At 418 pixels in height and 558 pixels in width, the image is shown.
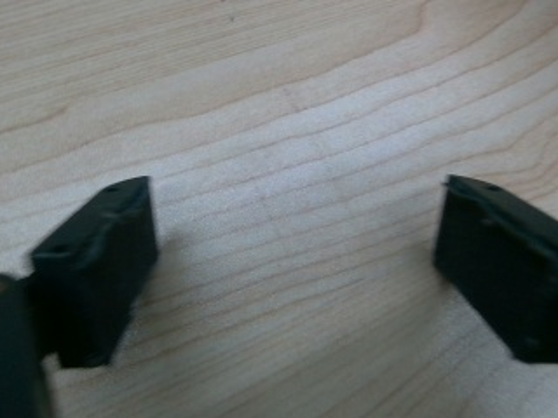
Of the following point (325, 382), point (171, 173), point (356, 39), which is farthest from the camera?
point (356, 39)

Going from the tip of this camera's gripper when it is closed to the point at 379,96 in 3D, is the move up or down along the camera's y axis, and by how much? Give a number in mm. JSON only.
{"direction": "up", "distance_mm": 39}

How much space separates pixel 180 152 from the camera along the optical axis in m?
0.113

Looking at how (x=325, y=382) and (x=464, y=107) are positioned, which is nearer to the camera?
(x=325, y=382)

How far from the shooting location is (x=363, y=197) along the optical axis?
0.358ft

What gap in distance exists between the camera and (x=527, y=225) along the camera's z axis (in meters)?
0.067

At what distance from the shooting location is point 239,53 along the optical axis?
0.431 ft

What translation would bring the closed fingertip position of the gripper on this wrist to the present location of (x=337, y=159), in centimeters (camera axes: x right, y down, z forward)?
(1.0, -1.7, 0.2)

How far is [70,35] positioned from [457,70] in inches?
5.38

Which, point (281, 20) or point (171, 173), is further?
point (281, 20)

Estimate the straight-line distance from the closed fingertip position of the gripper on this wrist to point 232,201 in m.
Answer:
0.022

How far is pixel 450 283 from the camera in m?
0.093

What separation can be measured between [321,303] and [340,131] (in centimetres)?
5.4

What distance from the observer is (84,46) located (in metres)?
0.131

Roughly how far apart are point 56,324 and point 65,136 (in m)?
0.072

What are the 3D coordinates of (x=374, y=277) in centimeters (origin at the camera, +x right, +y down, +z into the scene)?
(2.5, 1.8, 9.9)

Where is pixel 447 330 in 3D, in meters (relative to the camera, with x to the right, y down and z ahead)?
(0.042, 0.030, 0.094)

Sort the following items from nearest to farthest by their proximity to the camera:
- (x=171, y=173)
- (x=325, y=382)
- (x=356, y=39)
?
(x=325, y=382) < (x=171, y=173) < (x=356, y=39)

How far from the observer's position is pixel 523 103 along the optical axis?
126mm

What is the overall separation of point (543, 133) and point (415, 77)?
0.044 meters

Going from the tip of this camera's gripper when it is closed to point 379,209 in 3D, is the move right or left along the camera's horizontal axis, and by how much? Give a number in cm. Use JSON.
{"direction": "right", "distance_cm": 2.0}

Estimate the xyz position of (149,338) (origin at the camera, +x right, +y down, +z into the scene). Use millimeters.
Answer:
(-31, 31, 91)

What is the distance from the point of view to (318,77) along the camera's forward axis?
12.8 centimetres

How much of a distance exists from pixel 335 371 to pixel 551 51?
136 mm

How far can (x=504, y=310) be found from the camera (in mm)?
70
